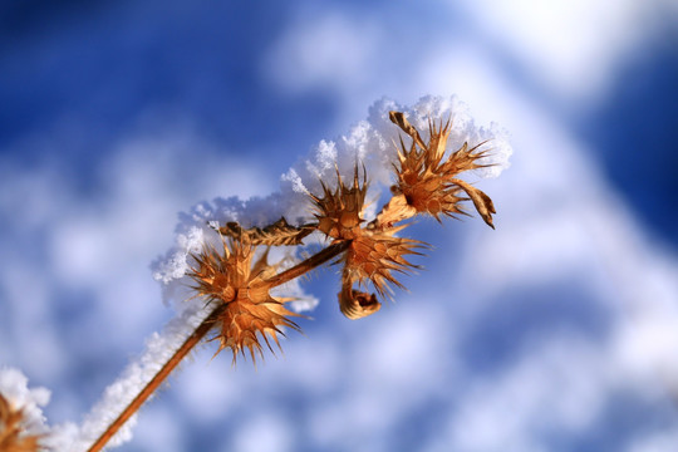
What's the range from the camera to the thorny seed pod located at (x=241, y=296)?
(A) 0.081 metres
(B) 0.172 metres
(B) 0.172 metres

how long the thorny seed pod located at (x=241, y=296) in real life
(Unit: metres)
0.025 metres

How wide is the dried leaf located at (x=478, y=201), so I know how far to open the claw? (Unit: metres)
0.003 metres

